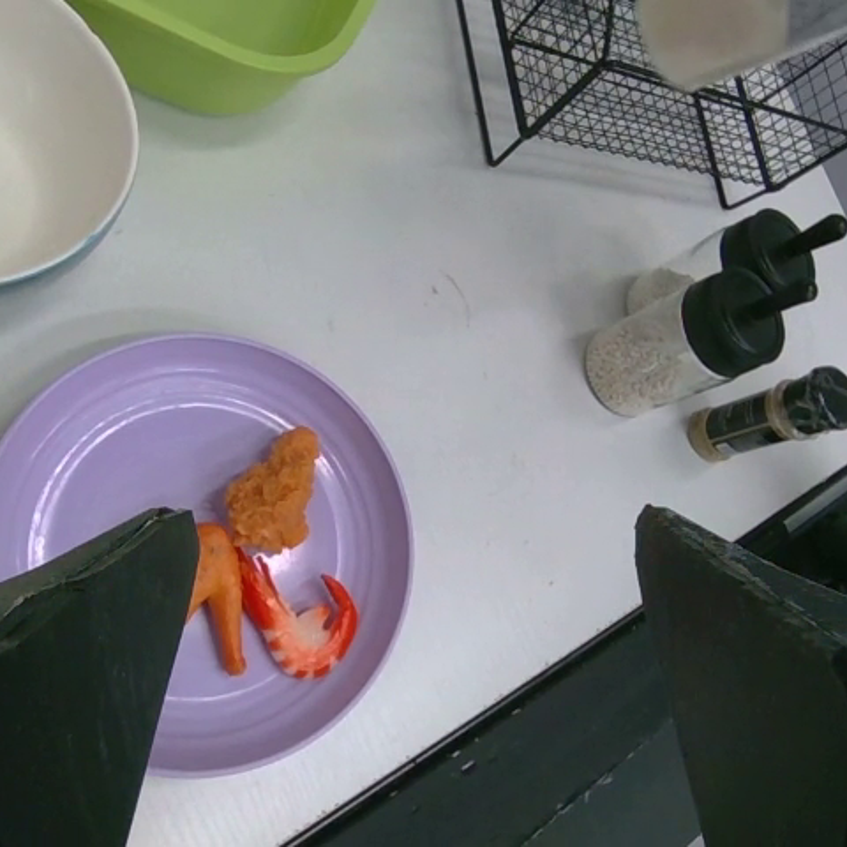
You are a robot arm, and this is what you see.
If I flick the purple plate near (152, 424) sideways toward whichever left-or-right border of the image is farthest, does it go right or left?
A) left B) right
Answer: B) right
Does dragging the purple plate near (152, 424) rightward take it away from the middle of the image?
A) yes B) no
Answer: B) no
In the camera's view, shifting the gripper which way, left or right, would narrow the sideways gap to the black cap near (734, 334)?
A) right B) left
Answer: A) right
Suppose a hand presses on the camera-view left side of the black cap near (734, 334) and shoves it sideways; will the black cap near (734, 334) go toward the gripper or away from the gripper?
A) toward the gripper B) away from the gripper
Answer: B) away from the gripper
